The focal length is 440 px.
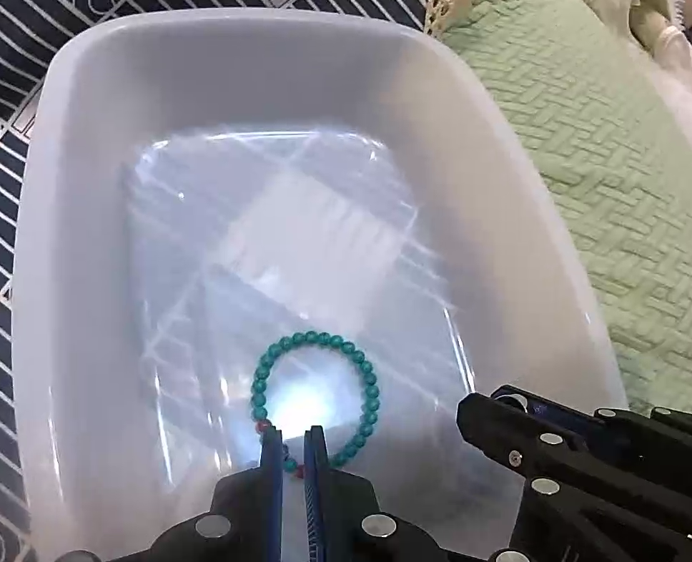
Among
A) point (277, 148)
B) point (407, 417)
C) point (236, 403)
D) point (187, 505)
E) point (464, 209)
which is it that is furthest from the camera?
point (277, 148)

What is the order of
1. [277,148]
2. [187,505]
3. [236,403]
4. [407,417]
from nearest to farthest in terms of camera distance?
1. [187,505]
2. [236,403]
3. [407,417]
4. [277,148]

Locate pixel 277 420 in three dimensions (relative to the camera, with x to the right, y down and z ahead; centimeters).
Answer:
(-2.8, 5.9, 17.9)

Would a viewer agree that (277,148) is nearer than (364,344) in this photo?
No

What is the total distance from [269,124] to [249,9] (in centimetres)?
7.2

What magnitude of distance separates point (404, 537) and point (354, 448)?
11.1 centimetres

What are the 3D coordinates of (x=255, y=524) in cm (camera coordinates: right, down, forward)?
(-1.7, 4.8, 7.7)

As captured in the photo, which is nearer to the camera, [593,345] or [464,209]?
[593,345]

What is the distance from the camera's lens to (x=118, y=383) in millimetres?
146

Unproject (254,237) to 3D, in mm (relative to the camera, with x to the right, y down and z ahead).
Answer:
(-45, -22, 215)

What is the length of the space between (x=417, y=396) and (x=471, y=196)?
0.343 feet

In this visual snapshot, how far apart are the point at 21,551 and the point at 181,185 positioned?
0.190 metres

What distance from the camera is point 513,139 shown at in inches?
8.16

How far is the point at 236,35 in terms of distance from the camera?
19.7 centimetres

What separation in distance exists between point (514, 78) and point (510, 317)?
0.557ft

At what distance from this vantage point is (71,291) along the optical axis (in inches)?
4.75

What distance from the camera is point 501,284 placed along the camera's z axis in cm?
20.6

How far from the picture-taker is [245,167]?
0.233 meters

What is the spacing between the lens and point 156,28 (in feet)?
0.577

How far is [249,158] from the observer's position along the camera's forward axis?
237 mm

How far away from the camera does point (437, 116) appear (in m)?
0.234

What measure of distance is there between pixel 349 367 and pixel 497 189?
0.369 ft

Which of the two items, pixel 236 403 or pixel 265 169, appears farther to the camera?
pixel 265 169
